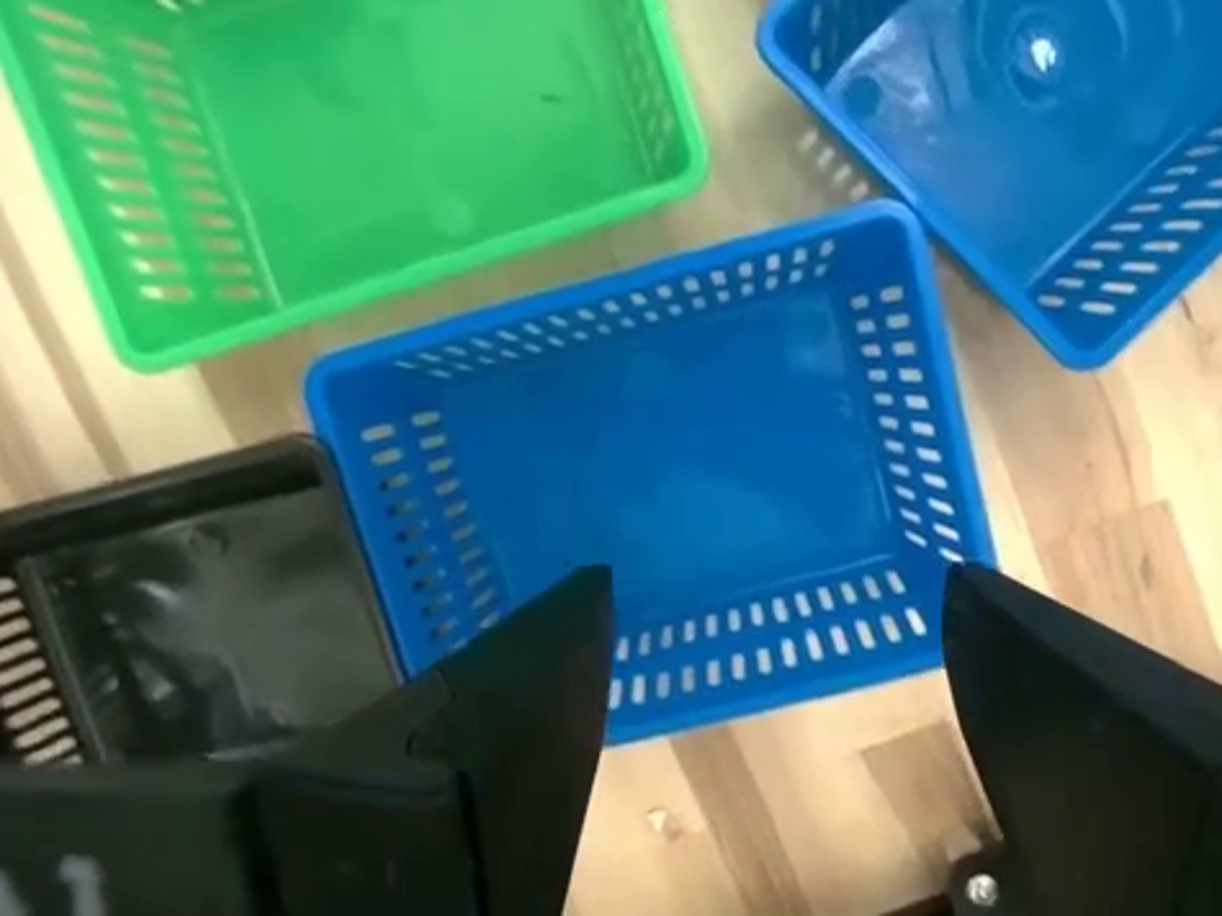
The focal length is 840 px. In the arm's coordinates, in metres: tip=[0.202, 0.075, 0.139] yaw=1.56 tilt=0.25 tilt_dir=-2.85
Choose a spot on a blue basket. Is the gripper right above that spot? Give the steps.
Blue basket: at (680, 423)
Going straight down, the gripper lands at: (775, 458)
Offset right in the picture ~ -0.029 m
Offset up in the picture ~ 0.010 m
Picture right, in the arm's axes = (cos(yaw), sin(yaw)) = (cos(1.56), sin(1.56)) = (0.011, 1.000)
Picture up, in the arm's axes = (-sin(yaw), cos(yaw)) = (-1.000, 0.011)
Move = offset right * picture right + offset up * picture up = -0.029 * (0.011, 1.000) + 0.010 * (-1.000, 0.011) = (-0.010, -0.029) m
Goal = tip + move = (0.202, 0.075) + (-0.010, -0.029) = (0.192, 0.046) m
Length of the move = sqrt((-0.010)**2 + (-0.029)**2) = 0.031 m
Lined up (within 0.02 m)? 0.031 >= 0.02, so no
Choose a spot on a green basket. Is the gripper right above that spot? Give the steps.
Green basket: at (315, 145)
Going straight down, the gripper lands at: (775, 458)
Offset right in the picture ~ -0.140 m
Offset up in the picture ~ 0.093 m
Picture right, in the arm's axes = (cos(yaw), sin(yaw)) = (cos(1.56), sin(1.56)) = (0.011, 1.000)
Picture up, in the arm's axes = (-sin(yaw), cos(yaw)) = (-1.000, 0.011)
Move = offset right * picture right + offset up * picture up = -0.140 * (0.011, 1.000) + 0.093 * (-1.000, 0.011) = (-0.095, -0.139) m
Goal = tip + move = (0.202, 0.075) + (-0.095, -0.139) = (0.107, -0.064) m
Length of the move = sqrt((-0.095)**2 + (-0.139)**2) = 0.168 m
Lined up (within 0.02 m)? 0.168 >= 0.02, so no
